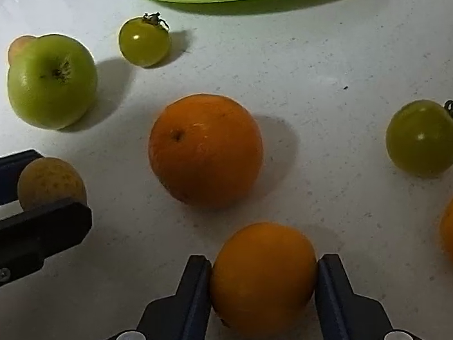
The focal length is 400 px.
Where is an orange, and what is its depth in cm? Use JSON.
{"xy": [263, 277], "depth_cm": 10.6}
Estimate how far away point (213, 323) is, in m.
0.13
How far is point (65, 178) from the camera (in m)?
0.13
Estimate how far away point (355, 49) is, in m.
0.20
